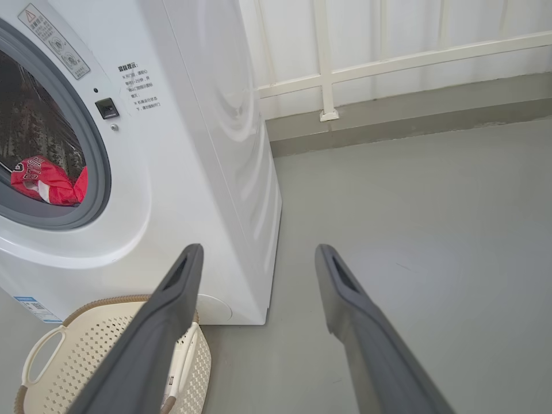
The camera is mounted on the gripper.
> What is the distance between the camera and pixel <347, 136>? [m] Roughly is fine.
1.05
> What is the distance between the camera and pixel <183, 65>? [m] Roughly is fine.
0.30
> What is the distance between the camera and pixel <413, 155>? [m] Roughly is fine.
0.94
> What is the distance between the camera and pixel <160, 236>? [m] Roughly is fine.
0.40
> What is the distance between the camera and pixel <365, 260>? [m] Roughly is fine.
0.64
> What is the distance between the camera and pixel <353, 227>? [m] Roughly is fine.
0.73
